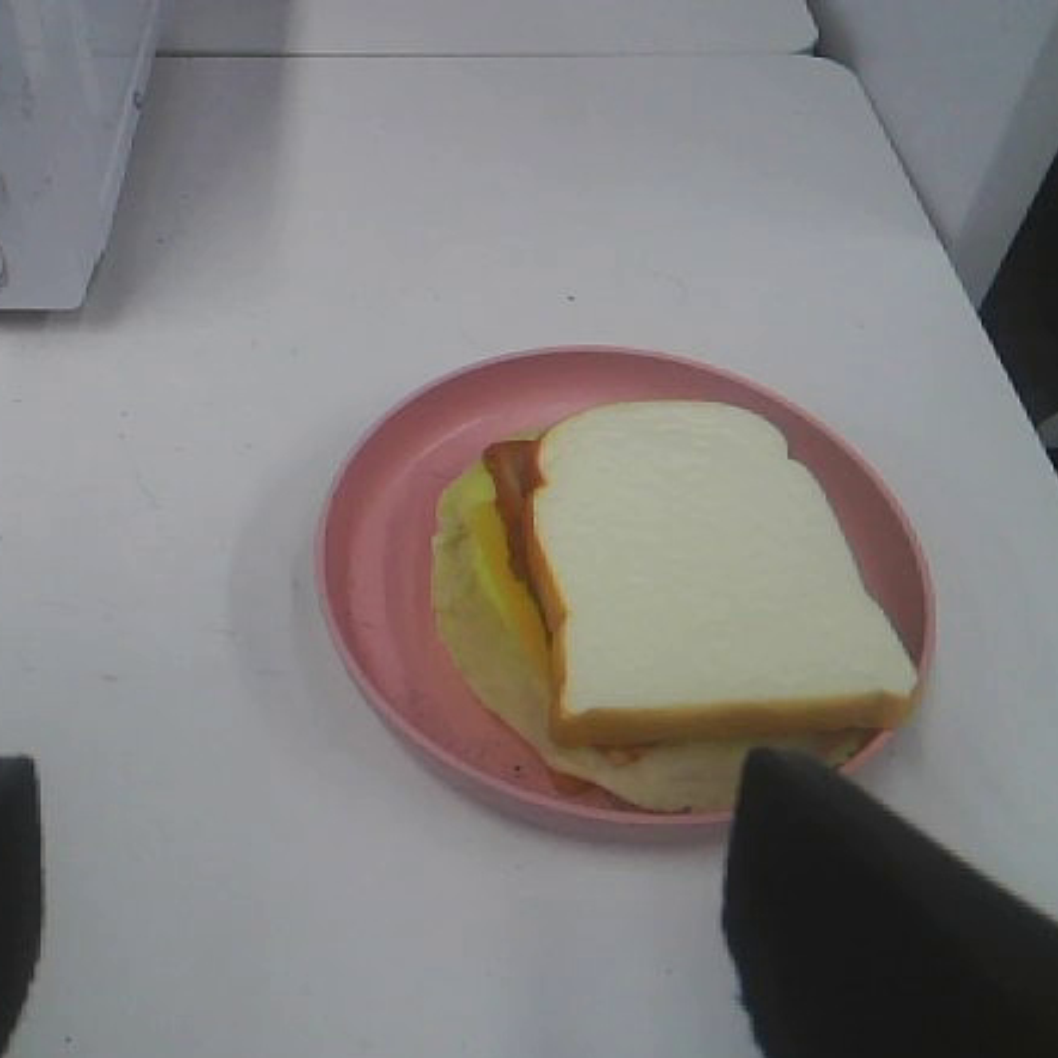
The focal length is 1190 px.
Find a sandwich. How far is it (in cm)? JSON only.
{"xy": [654, 604], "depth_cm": 37.8}
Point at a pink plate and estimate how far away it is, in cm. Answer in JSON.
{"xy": [377, 525], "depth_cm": 44.7}
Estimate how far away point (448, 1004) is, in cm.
34.5
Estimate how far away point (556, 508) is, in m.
0.401
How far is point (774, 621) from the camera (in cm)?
37.6
